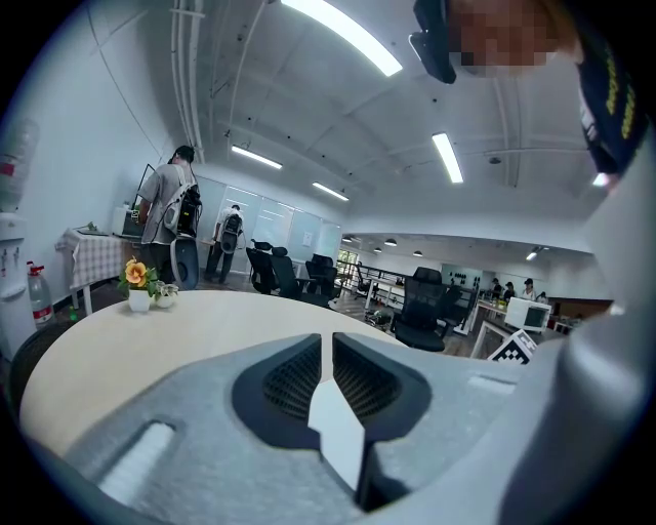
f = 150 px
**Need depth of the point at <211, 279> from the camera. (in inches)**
Its depth is about 112.9 in.

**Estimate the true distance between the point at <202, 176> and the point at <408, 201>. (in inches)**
About 224.1 in.

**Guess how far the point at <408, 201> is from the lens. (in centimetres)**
Roughly 403.8 cm from the viewpoint.

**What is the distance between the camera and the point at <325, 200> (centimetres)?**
The depth is 531.9 cm.

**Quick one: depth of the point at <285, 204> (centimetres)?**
Around 455.4 cm.

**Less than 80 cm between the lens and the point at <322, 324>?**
yes

